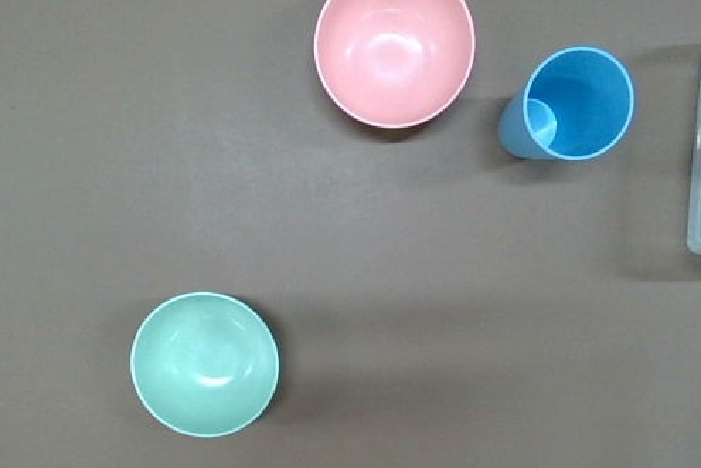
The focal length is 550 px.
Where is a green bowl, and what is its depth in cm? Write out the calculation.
Location: (203, 355)
Opposite edges: (130, 364), (278, 364)
Apparent size = 278 − 130 = 148 px
Real size ≈ 13.8 cm
Distance from the camera = focal length × real size / apparent size = 550 × 13.8 / 148 = 51.3 cm
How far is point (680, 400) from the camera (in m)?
0.545
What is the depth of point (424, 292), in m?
0.539
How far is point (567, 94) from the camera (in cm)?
47.6
